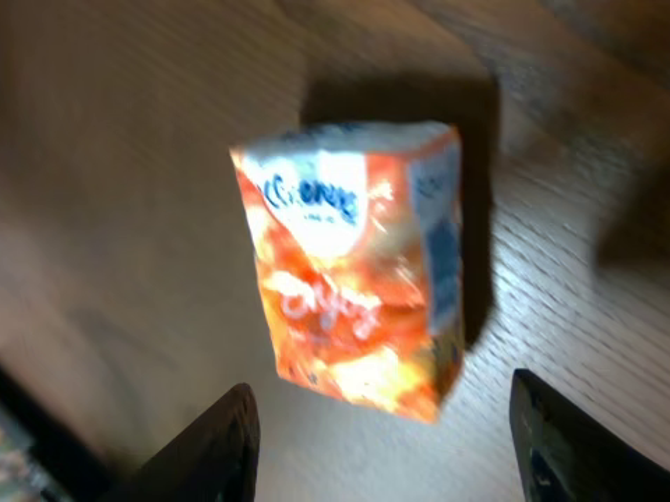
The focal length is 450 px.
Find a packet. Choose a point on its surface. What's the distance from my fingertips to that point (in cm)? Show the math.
Where the fingertips would meet: pixel (370, 415), depth ≈ 9.5 cm
Packet: pixel (349, 186), depth ≈ 9.4 cm
Ahead = object depth - fingertip depth = 9.4 - 9.5 = -0.1 cm
Right of the fingertips ≈ -0.4 cm
Down from the fingertips ≈ -4.8 cm
Straight-line distance = sqrt(ahead^2 + right^2 + down^2) = sqrt((-0.1)^2 + (-0.4)^2 + (-4.8)^2) = 4.8 cm
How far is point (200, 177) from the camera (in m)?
0.167
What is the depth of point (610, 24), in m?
0.089
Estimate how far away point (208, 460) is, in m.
0.068
